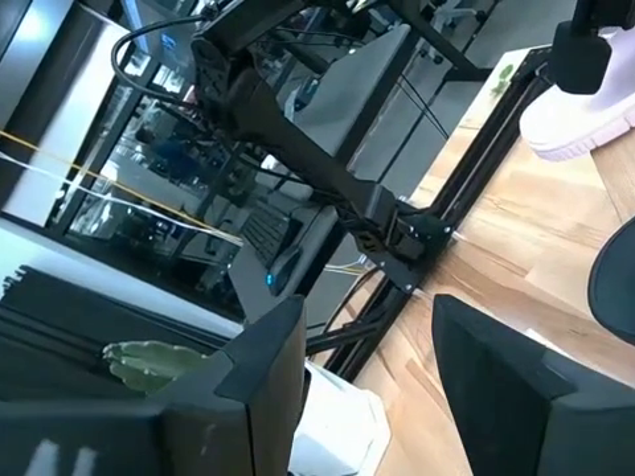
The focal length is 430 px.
nearer the camera? pixel <208, 341> or pixel <439, 42>
Pixel <439, 42>
What's the depth of pixel <152, 146> in this frame?
11.6 ft
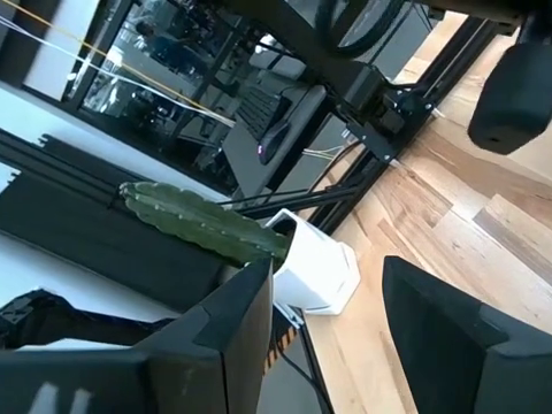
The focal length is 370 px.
nearer the camera? pixel <105, 52> or pixel <422, 355>
Pixel <422, 355>
What's the depth of pixel <120, 258> in this frame?
10.1 ft
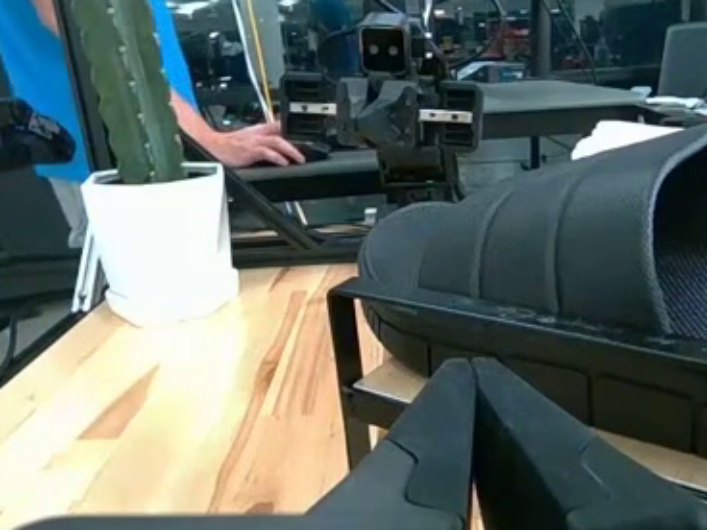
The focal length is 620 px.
nearer the camera? pixel <31, 131> or pixel <208, 2>
Pixel <31, 131>
What's the depth of pixel <281, 10> in this frame?
12.1 ft
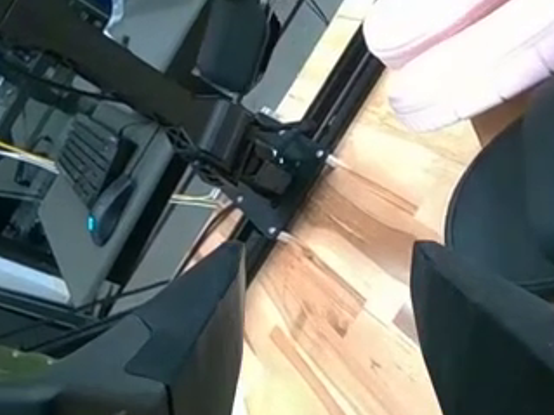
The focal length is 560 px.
nearer the camera? pixel <441, 193> or pixel <11, 202>
Pixel <441, 193>
What's the depth of pixel <388, 202> in this frame?
1.9 ft
